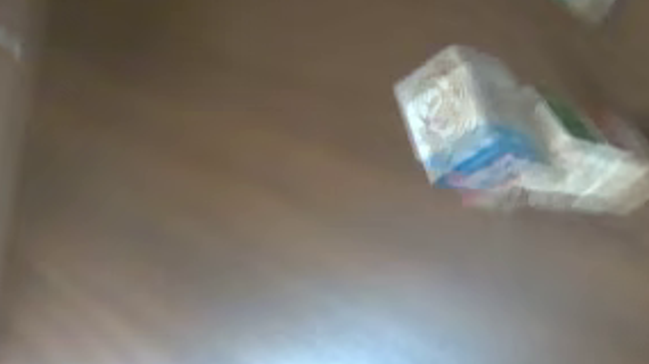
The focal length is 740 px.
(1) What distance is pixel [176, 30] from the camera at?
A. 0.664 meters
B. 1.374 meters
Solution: A
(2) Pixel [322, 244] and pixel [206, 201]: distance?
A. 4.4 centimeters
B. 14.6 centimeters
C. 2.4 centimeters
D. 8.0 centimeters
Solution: B
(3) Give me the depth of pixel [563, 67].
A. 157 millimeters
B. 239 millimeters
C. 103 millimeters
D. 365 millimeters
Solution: D
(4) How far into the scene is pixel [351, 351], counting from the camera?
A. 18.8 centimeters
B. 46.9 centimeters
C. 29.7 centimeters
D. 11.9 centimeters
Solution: B
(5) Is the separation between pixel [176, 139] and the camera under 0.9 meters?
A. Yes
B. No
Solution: A
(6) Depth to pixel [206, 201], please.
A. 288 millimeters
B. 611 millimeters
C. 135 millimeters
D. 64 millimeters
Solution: B
